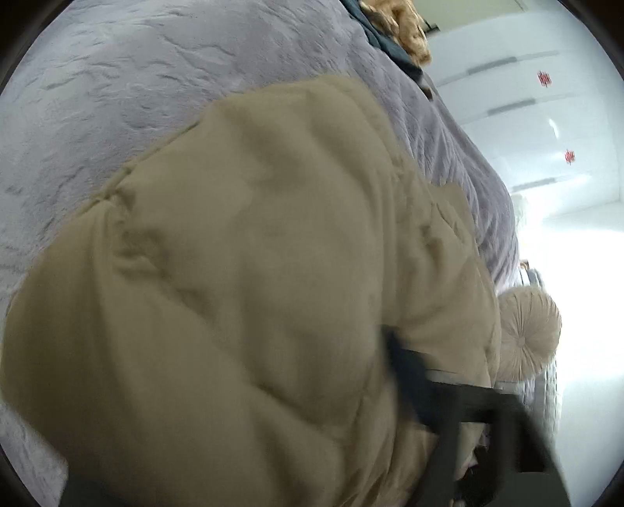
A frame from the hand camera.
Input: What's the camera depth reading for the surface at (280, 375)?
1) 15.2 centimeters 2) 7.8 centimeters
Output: 2) 7.8 centimeters
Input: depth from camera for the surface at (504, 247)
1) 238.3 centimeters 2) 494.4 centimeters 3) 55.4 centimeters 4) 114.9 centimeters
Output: 3) 55.4 centimeters
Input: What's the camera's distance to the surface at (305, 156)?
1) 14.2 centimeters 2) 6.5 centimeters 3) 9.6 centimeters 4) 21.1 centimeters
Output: 3) 9.6 centimeters
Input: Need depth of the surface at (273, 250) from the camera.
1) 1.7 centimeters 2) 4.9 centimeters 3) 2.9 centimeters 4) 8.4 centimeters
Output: 4) 8.4 centimeters
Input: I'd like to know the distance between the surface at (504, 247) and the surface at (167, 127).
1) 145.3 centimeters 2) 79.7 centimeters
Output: 2) 79.7 centimeters
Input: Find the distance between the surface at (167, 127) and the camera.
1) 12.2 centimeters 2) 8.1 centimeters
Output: 2) 8.1 centimeters
